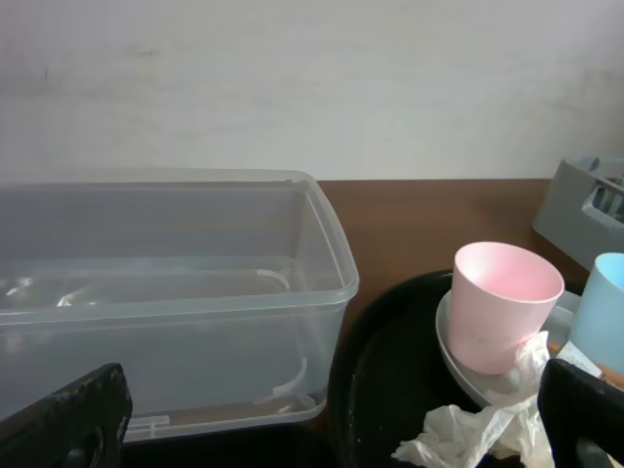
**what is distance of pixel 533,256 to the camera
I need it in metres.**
0.321

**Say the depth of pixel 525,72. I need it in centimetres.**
64.8

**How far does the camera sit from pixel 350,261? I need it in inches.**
10.7

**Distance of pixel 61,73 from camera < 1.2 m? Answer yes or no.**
Yes.

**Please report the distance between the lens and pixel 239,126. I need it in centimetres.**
59.1

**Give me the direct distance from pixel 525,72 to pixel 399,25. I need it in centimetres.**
23.3

